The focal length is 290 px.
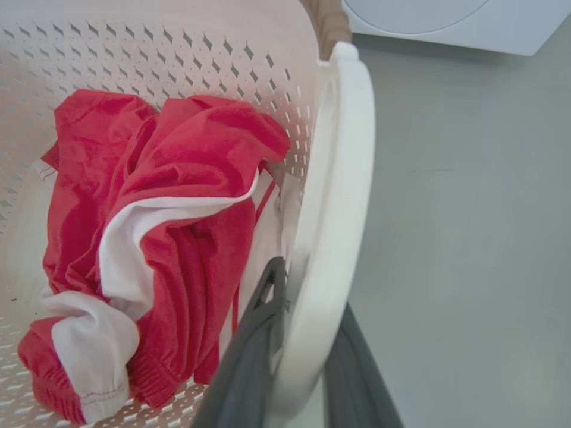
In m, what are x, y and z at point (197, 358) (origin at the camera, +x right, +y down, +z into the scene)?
(-0.046, 0.077, 0.149)

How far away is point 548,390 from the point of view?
7.03 inches

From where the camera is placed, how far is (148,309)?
141mm

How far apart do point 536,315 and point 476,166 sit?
11.9 cm

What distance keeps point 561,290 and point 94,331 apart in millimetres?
295

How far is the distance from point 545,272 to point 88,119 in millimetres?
358

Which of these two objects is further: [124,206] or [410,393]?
[410,393]

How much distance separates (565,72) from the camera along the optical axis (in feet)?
0.817

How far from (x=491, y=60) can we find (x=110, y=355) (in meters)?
0.354

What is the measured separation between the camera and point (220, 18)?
0.171m

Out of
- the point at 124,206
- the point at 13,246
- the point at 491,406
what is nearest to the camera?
the point at 124,206

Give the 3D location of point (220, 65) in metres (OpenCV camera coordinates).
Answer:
(-0.042, -0.096, 0.197)

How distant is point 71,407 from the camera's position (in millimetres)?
128

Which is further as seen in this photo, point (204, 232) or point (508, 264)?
point (508, 264)

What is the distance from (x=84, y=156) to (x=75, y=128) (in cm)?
2.7

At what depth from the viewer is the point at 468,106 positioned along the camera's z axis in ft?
0.816

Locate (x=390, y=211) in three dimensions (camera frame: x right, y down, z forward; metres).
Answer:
(0.083, -0.001, 0.229)

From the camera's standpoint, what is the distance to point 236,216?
15.4 cm

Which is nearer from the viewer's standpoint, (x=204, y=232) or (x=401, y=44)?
(x=204, y=232)

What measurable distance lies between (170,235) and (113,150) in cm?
12.2

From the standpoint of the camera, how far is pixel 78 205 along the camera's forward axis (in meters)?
0.204

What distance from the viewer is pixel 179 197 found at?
0.132 metres

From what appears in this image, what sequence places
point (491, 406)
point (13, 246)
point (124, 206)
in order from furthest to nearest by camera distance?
point (13, 246) > point (491, 406) > point (124, 206)
